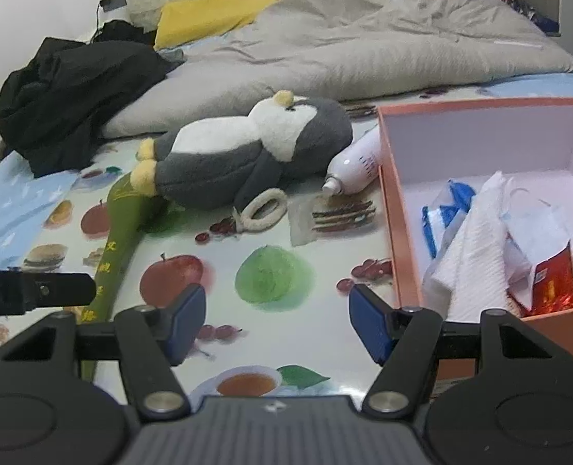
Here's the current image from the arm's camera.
- Can you tell if pixel (503,40) is more than 52 inches away from the camera?
= No
- For this photo, is pixel (255,171) or pixel (253,7) closer to the camera?
= pixel (255,171)
- Give the pixel coordinates of a grey duvet.
= (354,47)
